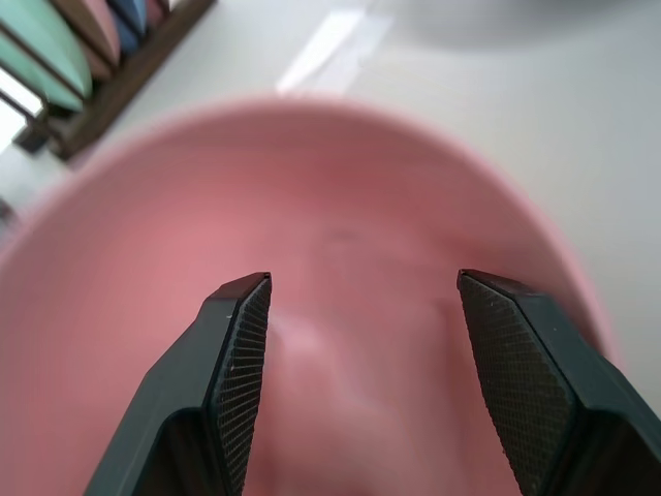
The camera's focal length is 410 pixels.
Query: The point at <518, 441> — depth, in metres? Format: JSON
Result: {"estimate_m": 0.071}
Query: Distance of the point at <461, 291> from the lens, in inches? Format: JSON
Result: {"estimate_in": 3.6}
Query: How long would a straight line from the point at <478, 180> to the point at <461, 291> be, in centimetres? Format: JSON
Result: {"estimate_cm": 2.6}
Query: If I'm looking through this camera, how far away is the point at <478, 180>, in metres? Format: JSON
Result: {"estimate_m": 0.081}
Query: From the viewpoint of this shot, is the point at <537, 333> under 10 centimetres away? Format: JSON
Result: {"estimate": true}
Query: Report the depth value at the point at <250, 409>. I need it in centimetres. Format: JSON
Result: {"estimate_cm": 7.7}
